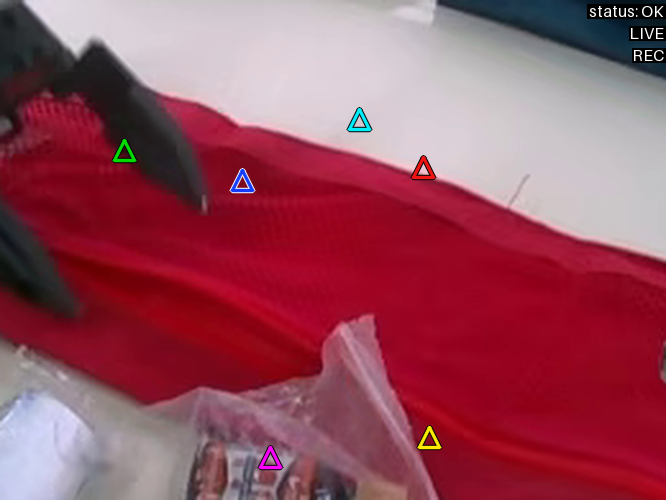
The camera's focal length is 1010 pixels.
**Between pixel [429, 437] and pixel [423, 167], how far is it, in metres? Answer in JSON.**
{"answer_m": 0.190}

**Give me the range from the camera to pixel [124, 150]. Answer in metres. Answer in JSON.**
{"answer_m": 0.392}

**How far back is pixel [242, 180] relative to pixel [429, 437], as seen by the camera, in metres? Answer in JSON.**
{"answer_m": 0.124}

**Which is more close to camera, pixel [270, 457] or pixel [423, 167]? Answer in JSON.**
{"answer": "pixel [270, 457]"}

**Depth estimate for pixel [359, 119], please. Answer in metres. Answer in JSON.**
{"answer_m": 0.511}

